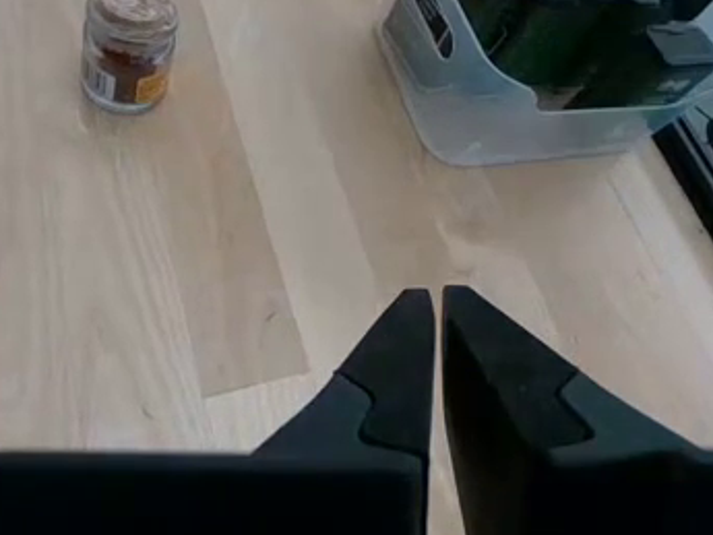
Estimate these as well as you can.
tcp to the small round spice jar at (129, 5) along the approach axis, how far Close to 206mm.
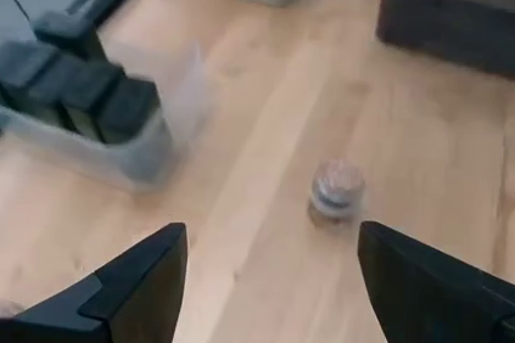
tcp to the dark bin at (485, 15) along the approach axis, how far Close to 318mm.
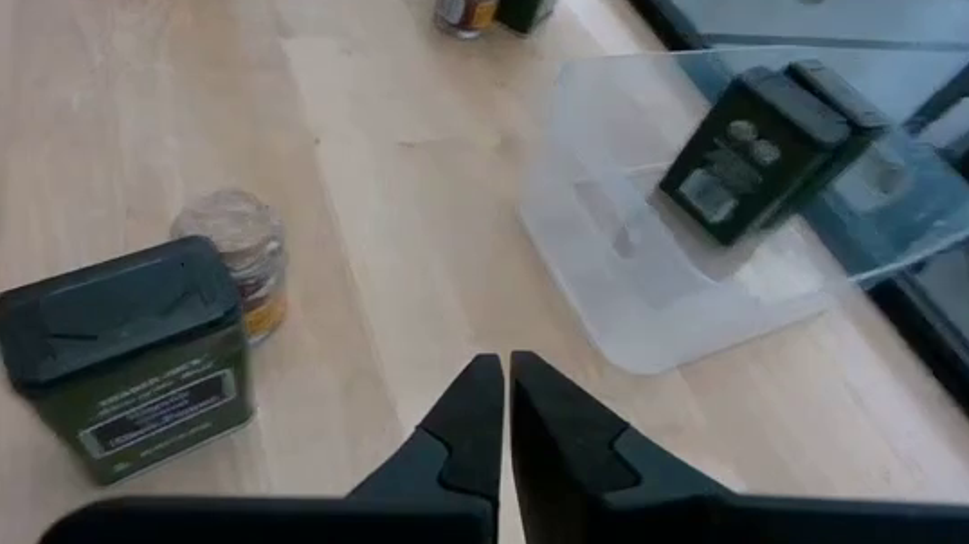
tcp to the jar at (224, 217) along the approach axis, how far Close to 103mm.
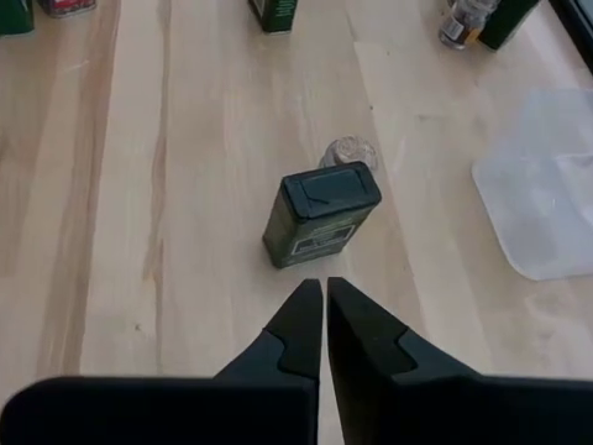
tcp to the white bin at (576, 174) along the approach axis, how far Close to 294mm.
